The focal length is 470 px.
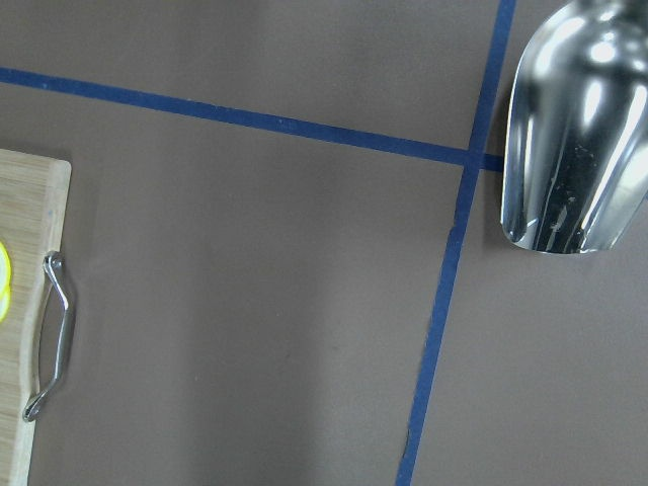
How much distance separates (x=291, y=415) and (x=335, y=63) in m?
0.234

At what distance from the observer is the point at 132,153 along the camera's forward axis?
0.312m

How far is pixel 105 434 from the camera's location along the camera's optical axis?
32.8 centimetres

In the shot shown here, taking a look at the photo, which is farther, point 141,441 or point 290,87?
point 141,441

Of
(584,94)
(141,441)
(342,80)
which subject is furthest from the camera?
(141,441)

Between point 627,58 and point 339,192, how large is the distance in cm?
17.7

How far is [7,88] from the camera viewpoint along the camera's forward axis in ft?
1.032

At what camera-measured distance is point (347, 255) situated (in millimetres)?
306

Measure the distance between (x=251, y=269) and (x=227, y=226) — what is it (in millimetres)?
33

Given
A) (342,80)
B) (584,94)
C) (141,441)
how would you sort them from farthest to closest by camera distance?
(141,441) → (342,80) → (584,94)

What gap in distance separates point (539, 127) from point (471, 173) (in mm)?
47

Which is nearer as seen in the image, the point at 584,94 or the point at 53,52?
the point at 584,94

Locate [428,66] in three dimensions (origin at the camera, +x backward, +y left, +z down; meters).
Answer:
(-0.293, -0.065, -0.110)

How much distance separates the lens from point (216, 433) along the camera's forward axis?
0.322 m

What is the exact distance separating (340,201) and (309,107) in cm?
6.4

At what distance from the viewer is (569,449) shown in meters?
0.305

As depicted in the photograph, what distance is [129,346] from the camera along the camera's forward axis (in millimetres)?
322

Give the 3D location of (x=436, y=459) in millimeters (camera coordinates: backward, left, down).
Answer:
(-312, -74, 145)

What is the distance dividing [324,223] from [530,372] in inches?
6.47

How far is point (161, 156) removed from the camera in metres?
0.310

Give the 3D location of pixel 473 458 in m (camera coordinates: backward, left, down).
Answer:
(-0.310, -0.098, 0.144)

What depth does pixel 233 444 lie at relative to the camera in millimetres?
322

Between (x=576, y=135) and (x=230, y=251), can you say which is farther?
(x=230, y=251)
